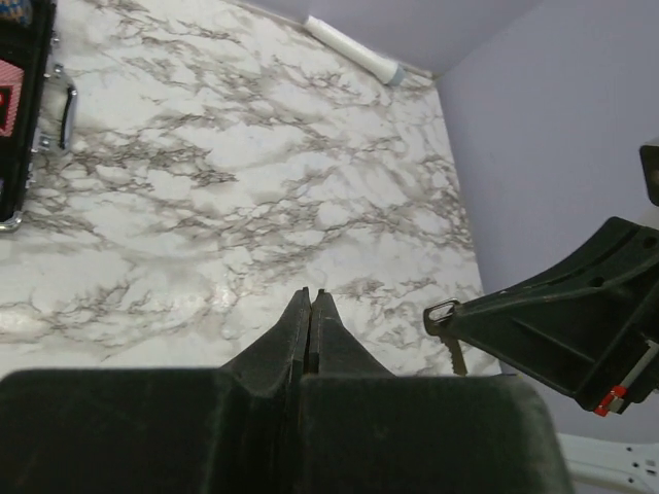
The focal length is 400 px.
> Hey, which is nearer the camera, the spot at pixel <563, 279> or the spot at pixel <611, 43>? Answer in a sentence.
Looking at the spot at pixel <563, 279> and the spot at pixel <611, 43>, the camera sits closer to the spot at pixel <563, 279>.
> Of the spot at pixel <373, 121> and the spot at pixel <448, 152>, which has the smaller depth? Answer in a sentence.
Depth-wise, of the spot at pixel <373, 121> and the spot at pixel <448, 152>, the nearer is the spot at pixel <373, 121>.
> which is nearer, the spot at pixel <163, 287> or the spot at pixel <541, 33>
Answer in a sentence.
Of the spot at pixel <163, 287> and the spot at pixel <541, 33>, the camera is closer to the spot at pixel <163, 287>.
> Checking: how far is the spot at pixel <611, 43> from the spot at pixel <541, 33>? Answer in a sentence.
The distance from the spot at pixel <611, 43> to the spot at pixel <541, 33> is 5.7 inches.
